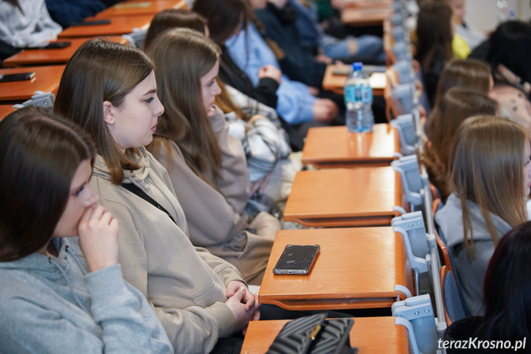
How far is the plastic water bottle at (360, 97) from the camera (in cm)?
293.9
